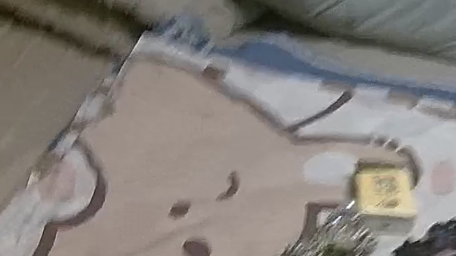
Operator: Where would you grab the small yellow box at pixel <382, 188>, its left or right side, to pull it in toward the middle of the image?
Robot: left
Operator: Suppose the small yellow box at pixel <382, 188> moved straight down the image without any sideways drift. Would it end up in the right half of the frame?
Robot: yes
